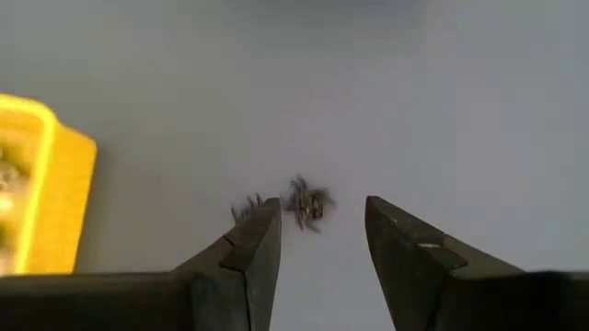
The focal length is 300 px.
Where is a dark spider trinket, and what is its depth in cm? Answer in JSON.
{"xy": [308, 204], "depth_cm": 18.2}
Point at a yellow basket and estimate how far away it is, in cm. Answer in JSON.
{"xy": [37, 184], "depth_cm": 11.5}
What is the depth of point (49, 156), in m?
0.12
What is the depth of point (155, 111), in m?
0.18
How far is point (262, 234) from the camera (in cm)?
7.6
